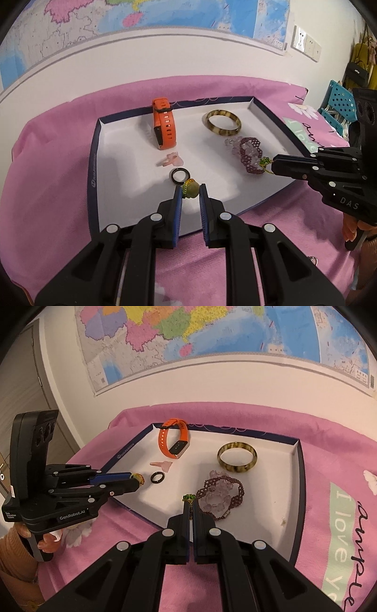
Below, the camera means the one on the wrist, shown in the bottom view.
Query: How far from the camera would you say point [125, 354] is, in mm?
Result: 296 mm
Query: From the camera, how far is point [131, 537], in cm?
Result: 16 cm
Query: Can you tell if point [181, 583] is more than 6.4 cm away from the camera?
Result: yep
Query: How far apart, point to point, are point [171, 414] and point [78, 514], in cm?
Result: 32 cm
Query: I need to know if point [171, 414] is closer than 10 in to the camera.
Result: nope
